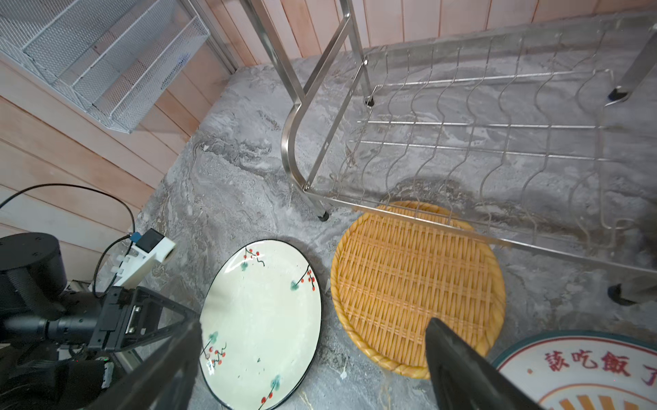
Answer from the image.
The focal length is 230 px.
In the real scene, the orange woven plate at (416, 284) and the point at (141, 90) are separated by 64.9 cm, point to point.
In terms of distance to the camera, between the cream floral plate at (262, 319) and the orange woven plate at (416, 284) the larger belongs to the cream floral plate.
In this image, the depth of the point at (301, 210) is roughly 39.0 cm.
The camera is separated from the point at (99, 106) by 47.1 cm.
Measured point to point, the cream floral plate at (262, 319) and the point at (511, 211) are 33.9 cm apart.
Going straight from the point at (99, 106) to the point at (293, 284) covers 52.4 cm.
